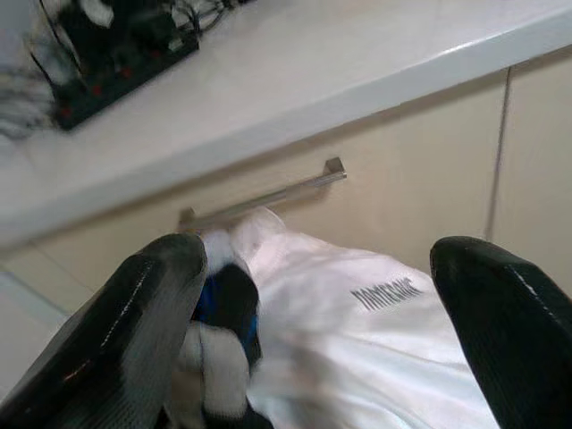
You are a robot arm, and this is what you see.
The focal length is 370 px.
Input: Say which is nearer to the lens: the spot at x=400, y=217 or the spot at x=523, y=296.
Output: The spot at x=523, y=296.
Input: Are the camera and the spot at x=25, y=290 separated by more than 60 cm?
Output: No.
Input: Depth estimate for the spot at x=206, y=171, please.
Output: 37.7 cm.
Input: Depth to the spot at x=388, y=194, please.
Output: 44.1 cm.
Input: Checking: how far is the spot at x=259, y=186 from my camera right now?
Output: 40.4 cm.
Input: What's the camera depth reading for the spot at x=275, y=173?
Output: 39.5 cm.
